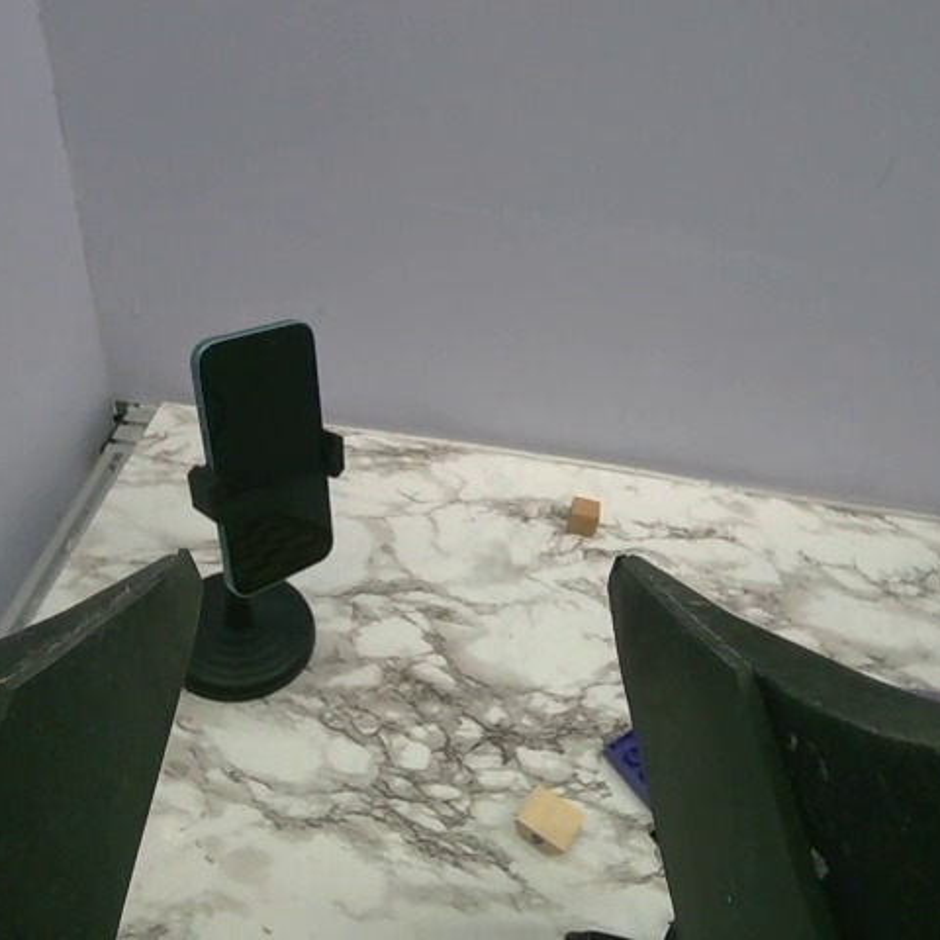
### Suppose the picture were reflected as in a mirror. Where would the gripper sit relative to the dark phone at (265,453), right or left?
left

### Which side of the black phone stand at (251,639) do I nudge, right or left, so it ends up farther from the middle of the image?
right

